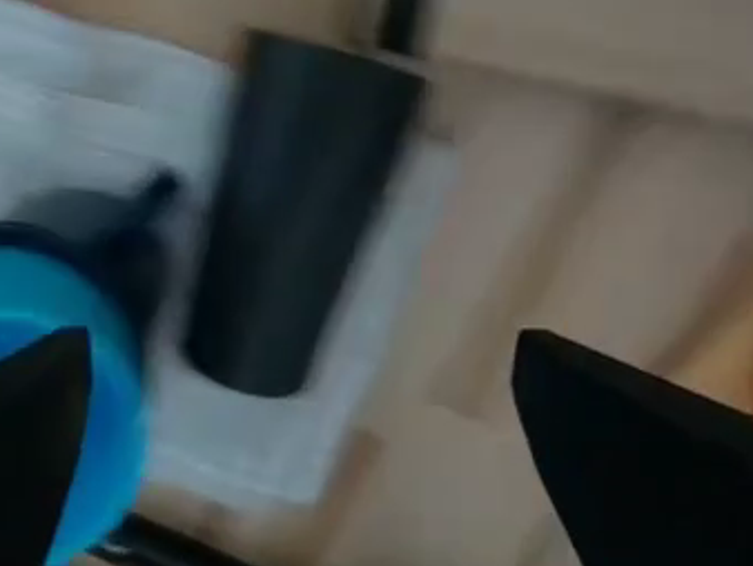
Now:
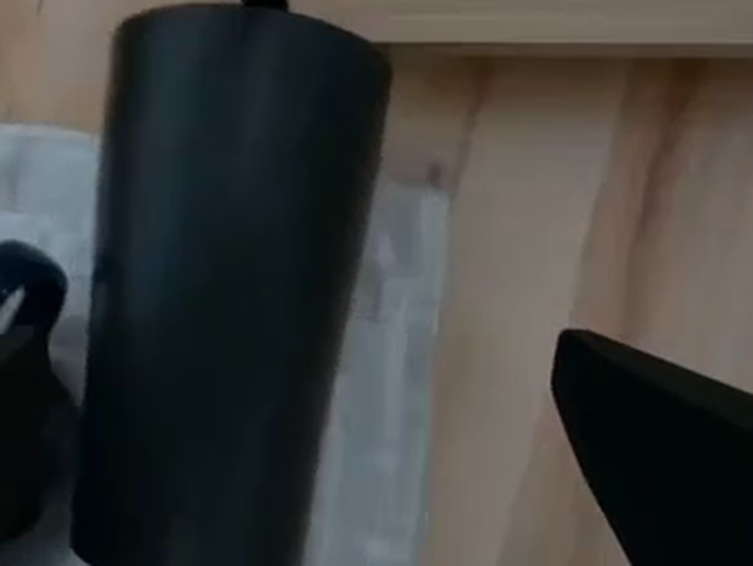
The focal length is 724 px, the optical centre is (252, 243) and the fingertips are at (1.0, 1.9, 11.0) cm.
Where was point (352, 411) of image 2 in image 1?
[355, 287]
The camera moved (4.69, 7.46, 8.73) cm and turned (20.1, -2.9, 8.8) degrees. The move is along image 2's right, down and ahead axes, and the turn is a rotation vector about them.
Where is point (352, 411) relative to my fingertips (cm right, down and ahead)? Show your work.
Same point in image 1: (355, 287)
Lens distortion: small
Corrected for the turn = (355, 287) rotated by (-20.1, 2.9, -8.8) degrees = (430, 538)
Shift in y = 538 - 411 = 127 px
Pixels from centre = 538 - 243 = 295 px
Depth = (focal length * move down - pixels from centre * move ahead) / shift = (724 * 7.46 - 295 * 8.73) / 127 = (5401.04 - 2575.35) / 127 = 2825.69 / 127 = 22.2 cm
Right of the camera = (x - centre x) * depth / focal length = (352 - 252) * 22.2 / 724 = 3.1 cm
Down from the camera = (y - centre y) * depth / focal length = (411 - 243) * 22.2 / 724 = 5.2 cm
From the fingertips = (right, down, depth) - fingertips = (3.1, 5.2, 22.2) - (1.0, 1.9, 11.0) = (2.1, 3.3, 11.2) cm
Between the fingers? no
